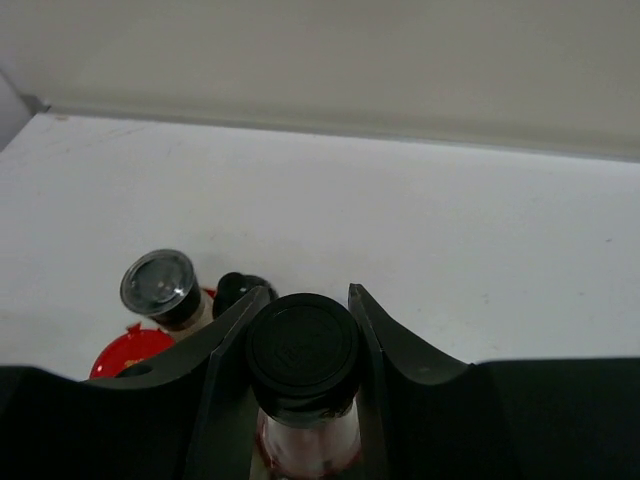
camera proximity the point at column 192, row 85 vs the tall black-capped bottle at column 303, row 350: the tall black-capped bottle at column 303, row 350
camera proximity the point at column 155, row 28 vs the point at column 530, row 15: the point at column 530, row 15
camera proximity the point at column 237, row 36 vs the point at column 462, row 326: the point at column 462, row 326
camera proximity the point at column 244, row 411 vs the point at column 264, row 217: the point at column 244, row 411
